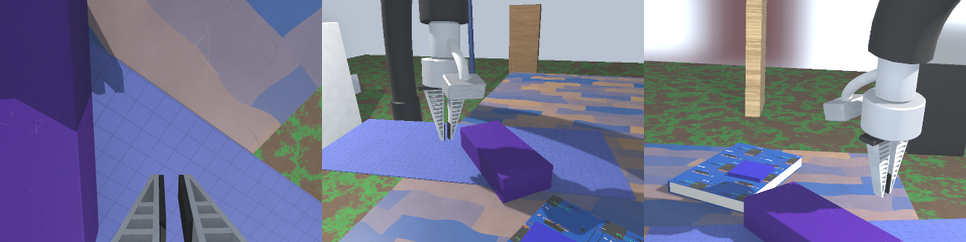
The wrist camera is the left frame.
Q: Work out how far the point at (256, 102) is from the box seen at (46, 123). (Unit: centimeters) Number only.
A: 14.8
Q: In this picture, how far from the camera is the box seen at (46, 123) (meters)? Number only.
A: 0.108
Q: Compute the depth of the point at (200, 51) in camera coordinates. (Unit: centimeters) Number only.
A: 15.5
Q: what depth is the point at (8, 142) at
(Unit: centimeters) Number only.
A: 10.8
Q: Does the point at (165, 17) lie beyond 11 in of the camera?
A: No
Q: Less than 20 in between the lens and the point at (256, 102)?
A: Yes
